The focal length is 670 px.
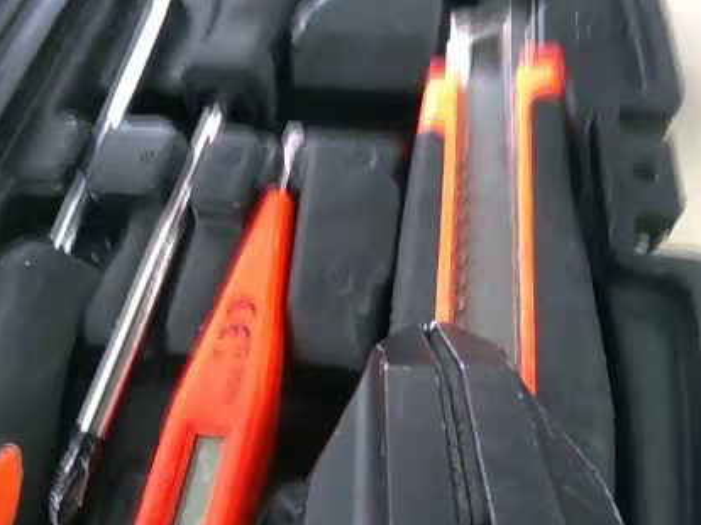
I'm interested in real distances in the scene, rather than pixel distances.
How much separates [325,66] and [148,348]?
7.8cm

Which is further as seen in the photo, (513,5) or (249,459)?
(513,5)

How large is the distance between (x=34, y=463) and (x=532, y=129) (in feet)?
0.350

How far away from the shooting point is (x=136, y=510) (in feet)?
0.354

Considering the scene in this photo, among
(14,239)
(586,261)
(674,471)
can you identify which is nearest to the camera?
(674,471)

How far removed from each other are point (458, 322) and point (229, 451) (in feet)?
0.140

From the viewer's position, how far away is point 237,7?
0.542ft

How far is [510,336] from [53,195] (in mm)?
98

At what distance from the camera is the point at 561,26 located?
15.5 cm

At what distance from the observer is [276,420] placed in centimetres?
11.4

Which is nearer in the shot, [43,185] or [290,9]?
[43,185]

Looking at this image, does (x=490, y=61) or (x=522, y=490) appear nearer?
(x=522, y=490)

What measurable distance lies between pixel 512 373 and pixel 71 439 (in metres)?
0.077

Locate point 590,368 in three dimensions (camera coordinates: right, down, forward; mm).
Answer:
(38, 17, 102)

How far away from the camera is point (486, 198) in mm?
124

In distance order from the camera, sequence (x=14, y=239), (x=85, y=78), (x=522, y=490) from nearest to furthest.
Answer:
(x=522, y=490) → (x=14, y=239) → (x=85, y=78)

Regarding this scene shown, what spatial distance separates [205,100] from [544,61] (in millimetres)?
76

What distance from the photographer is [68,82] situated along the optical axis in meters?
0.160

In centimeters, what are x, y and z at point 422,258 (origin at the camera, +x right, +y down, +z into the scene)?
(1.3, -0.1, 11.8)

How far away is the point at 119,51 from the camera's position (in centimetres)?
17.3

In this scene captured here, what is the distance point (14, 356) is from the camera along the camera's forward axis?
0.383 feet

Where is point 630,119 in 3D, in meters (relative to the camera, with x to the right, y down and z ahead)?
(0.056, -0.029, 0.133)

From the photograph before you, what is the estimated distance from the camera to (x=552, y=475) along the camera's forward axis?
0.062 metres
